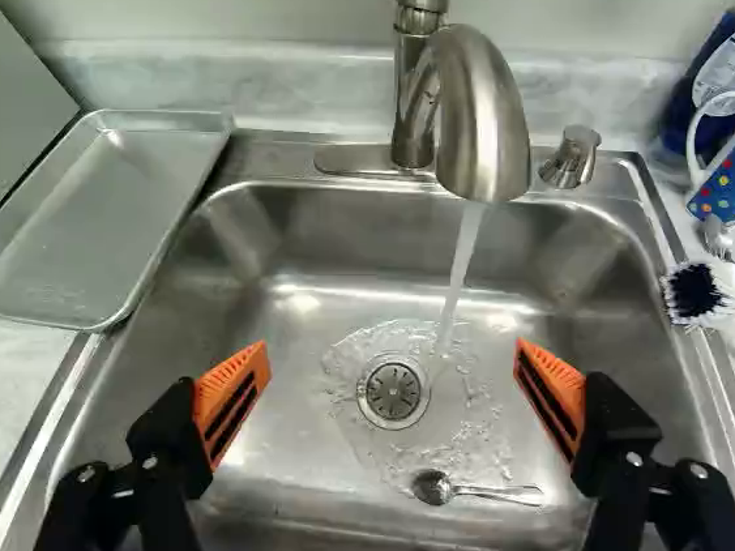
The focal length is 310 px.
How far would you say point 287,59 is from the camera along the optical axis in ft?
1.333

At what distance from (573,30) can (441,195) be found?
24.2cm

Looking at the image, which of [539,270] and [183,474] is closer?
[183,474]

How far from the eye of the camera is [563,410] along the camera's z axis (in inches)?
4.87

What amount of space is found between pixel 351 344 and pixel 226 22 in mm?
472

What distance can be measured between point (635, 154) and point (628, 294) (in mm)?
215

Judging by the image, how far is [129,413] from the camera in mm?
331

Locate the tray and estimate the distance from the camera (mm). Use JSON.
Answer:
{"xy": [115, 212], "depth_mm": 407}

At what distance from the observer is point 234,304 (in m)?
0.488

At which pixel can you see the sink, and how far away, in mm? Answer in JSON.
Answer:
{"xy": [306, 230], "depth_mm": 478}

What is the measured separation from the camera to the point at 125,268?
0.358 meters

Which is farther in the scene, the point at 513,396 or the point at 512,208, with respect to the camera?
the point at 513,396

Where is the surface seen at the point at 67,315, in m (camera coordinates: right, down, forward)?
(-0.300, 0.040, 0.327)

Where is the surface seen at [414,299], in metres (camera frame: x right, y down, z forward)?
(0.080, 0.042, 0.529)

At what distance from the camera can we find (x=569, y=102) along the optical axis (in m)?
0.388

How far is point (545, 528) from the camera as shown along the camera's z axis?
1.220ft

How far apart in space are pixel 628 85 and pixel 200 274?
1.937 ft

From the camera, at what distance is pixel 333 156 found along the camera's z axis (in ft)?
1.411

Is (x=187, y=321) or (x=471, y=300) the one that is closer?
(x=187, y=321)
